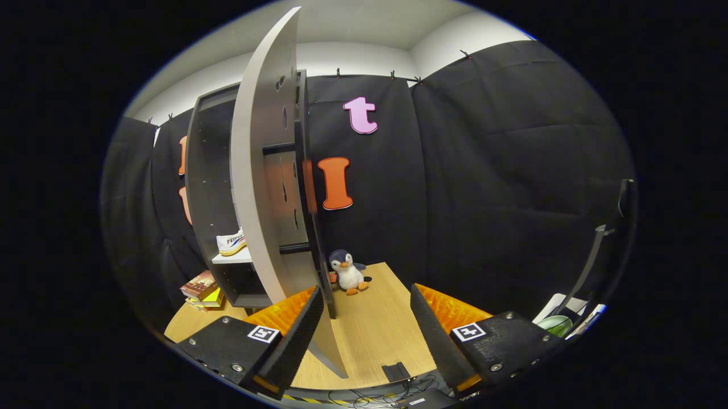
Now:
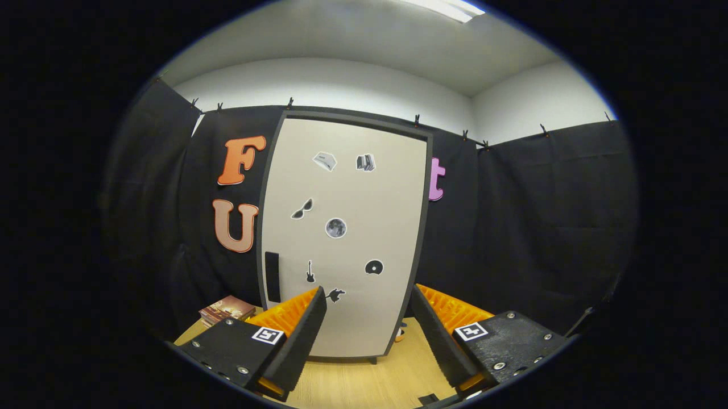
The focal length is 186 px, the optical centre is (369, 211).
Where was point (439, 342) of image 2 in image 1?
on the gripper
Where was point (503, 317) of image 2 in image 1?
on the gripper
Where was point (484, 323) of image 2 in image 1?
on the gripper
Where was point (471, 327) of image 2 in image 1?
on the gripper
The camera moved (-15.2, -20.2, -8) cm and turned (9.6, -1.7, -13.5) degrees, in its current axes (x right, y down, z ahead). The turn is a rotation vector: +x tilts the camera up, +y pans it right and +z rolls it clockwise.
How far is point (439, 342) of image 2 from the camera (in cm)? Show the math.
In image 1: it moves with the camera, so can't triangulate
Estimated depth ~ 7.2 cm
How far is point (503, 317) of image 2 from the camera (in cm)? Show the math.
In image 1: it moves with the camera, so can't triangulate
Estimated depth ~ 6.4 cm
